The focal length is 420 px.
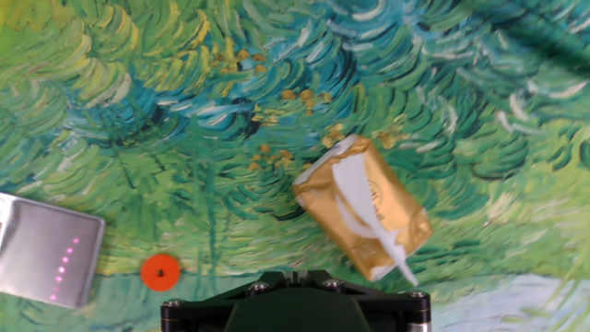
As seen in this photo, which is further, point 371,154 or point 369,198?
point 371,154

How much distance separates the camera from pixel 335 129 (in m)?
0.469

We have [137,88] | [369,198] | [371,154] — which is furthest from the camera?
[137,88]

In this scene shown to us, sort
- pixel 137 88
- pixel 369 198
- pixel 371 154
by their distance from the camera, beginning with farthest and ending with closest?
pixel 137 88
pixel 371 154
pixel 369 198

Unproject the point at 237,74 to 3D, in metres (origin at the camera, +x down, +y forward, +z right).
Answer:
(-0.108, 0.461, -0.068)

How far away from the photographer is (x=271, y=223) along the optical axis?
1.542ft

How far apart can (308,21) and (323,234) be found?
239 mm

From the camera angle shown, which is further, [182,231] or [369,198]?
[182,231]

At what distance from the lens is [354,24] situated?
1.527ft

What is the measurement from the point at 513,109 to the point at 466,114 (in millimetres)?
54

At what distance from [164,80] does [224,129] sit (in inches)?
3.30

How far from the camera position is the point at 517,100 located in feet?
1.561

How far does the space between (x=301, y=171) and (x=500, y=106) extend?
9.37 inches

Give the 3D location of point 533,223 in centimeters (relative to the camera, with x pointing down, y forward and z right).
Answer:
(6.0, 48.3, 27.1)

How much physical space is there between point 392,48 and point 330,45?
0.228 feet

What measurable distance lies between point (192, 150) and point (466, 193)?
0.315m

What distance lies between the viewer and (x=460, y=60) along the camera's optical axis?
472 mm

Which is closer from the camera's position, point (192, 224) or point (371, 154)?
point (371, 154)

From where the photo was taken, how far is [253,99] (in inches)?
18.25

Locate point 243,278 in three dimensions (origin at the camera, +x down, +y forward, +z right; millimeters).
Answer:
(120, 469, -62)

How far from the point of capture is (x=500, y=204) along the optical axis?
480 mm

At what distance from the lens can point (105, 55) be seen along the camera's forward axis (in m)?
0.455

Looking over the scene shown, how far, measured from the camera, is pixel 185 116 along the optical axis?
0.461 m
